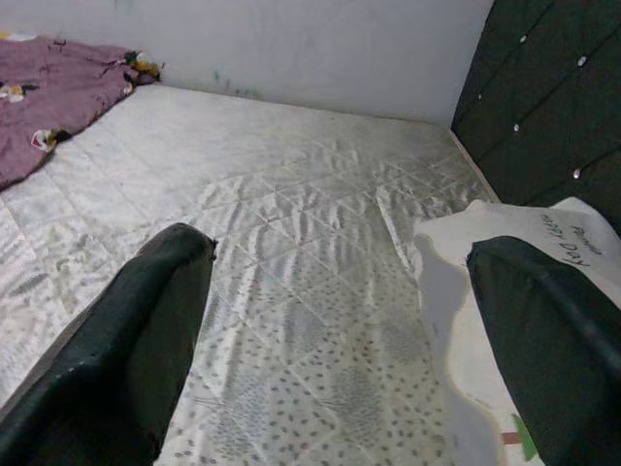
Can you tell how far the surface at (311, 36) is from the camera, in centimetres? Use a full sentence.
The surface at (311, 36) has a depth from the camera of 124.8 centimetres.

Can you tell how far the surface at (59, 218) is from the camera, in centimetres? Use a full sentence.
The surface at (59, 218) has a depth from the camera of 71.2 centimetres.

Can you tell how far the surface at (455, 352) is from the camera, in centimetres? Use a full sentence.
The surface at (455, 352) has a depth from the camera of 49.1 centimetres.

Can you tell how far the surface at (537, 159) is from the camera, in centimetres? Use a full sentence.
The surface at (537, 159) has a depth from the camera of 85.4 centimetres.

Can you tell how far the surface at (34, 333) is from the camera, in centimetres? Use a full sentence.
The surface at (34, 333) has a depth from the camera of 52.0 centimetres.

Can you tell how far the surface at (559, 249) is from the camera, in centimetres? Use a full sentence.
The surface at (559, 249) has a depth from the camera of 55.1 centimetres.

